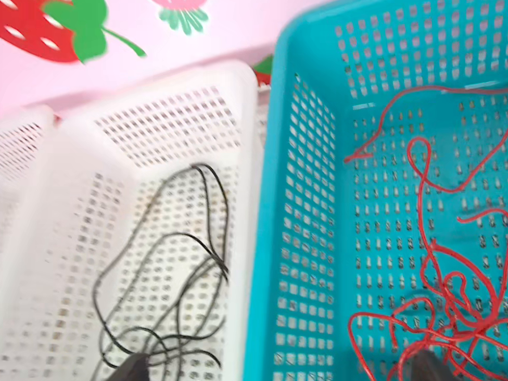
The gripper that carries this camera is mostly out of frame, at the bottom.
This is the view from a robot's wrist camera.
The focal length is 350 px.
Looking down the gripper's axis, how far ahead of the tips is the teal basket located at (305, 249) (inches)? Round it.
6 in.
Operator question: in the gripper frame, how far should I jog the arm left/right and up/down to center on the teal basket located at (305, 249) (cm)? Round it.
2 cm to the right; 8 cm down.
